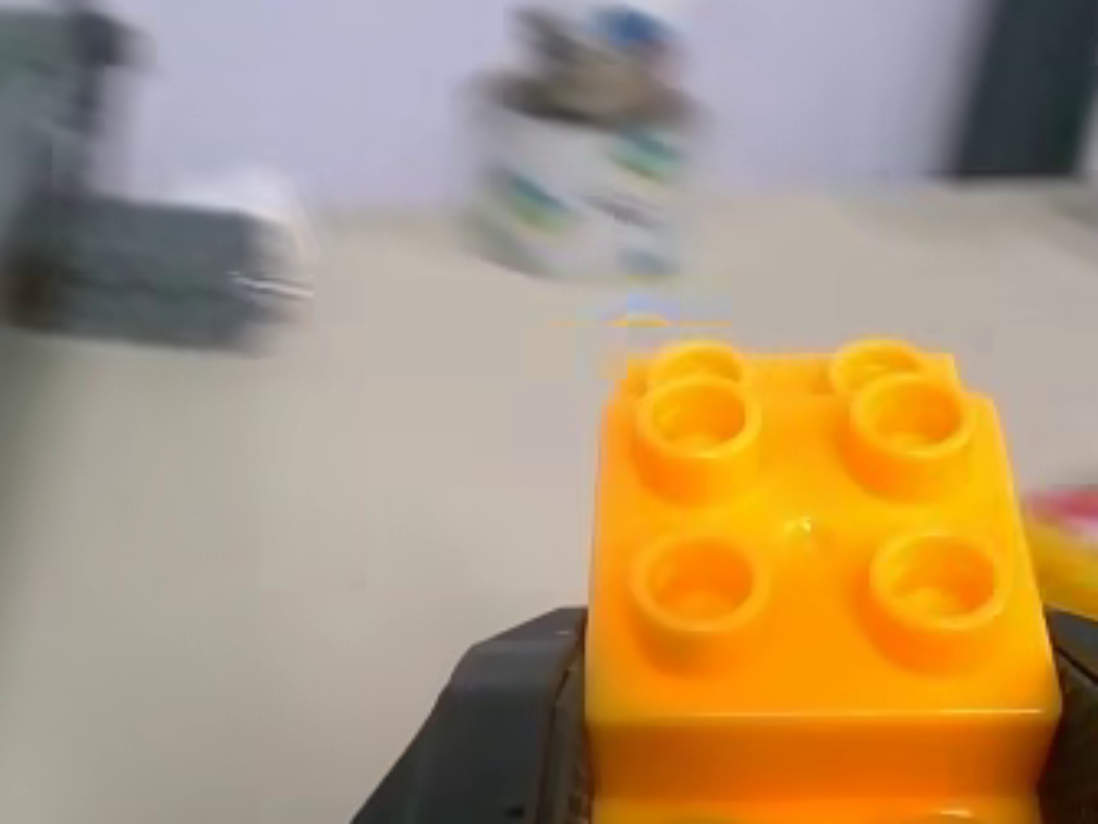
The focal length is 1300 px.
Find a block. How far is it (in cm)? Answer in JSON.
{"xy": [821, 681], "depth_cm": 8.5}
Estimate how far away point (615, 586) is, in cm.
9.1
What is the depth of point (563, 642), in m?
0.091
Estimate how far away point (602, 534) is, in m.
0.095
